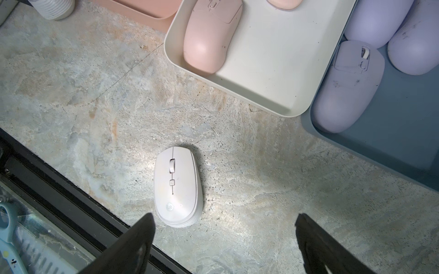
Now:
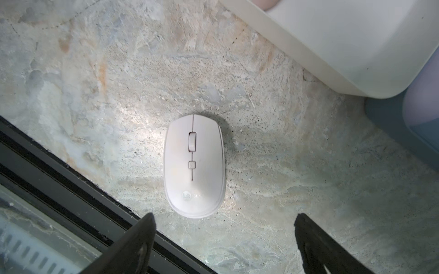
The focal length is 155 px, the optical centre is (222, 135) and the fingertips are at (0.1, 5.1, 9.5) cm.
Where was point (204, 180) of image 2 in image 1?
[182, 193]
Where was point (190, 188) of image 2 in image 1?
[171, 200]
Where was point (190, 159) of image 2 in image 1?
[171, 178]
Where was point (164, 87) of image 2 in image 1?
[154, 130]
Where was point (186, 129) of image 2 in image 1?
[168, 157]
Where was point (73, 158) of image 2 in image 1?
[93, 190]
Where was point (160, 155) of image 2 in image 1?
[154, 180]
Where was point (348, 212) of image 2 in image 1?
[311, 212]
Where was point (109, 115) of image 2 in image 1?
[118, 155]
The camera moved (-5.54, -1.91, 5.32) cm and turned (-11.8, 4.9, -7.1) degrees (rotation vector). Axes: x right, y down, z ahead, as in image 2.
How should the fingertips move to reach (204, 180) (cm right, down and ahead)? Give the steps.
Match in image 1: (182, 193)
Lens distortion: small
Without the rotation = (182, 193) rotated by (11.8, -4.9, 7.1) degrees = (165, 154)
Disparity in x = 165 − 204 = -39 px
Pixels from centre = 165 − 222 = -57 px
Depth = (focal length × move right − pixels from centre × move ahead) ÷ disparity = (155 × (-5.54) − (-57) × 5.32) ÷ (-39) = (-858.7 − (-303.24)) ÷ (-39) = -555.46 ÷ (-39) = 14.2 cm
Right of the camera ≈ -1.6 cm
Down from the camera ≈ 3.9 cm
Offset = (right, down, depth) − fingertips = (-1.6, 3.9, 14.2) − (0.1, 5.1, 9.5) = (-1.7, -1.2, 4.7) cm
Would the fingertips close on that exact spot? no
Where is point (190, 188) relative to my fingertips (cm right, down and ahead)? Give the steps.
Match in image 1: (171, 200)
Lens distortion: small
Without the rotation = (171, 200) rotated by (11.8, -4.9, 7.1) degrees = (154, 159)
Disparity in x = 154 − 190 = -36 px
Pixels from centre = 154 − 222 = -68 px
Depth = (focal length × move right − pixels from centre × move ahead) ÷ disparity = (155 × (-5.54) − (-68) × 5.32) ÷ (-36) = (-858.7 − (-361.76)) ÷ (-36) = -496.94 ÷ (-36) = 13.8 cm
Right of the camera ≈ -2.9 cm
Down from the camera ≈ 4.4 cm
Offset = (right, down, depth) − fingertips = (-2.9, 4.4, 13.8) − (0.1, 5.1, 9.5) = (-3.0, -0.7, 4.3) cm
Would the fingertips close on that exact spot? no
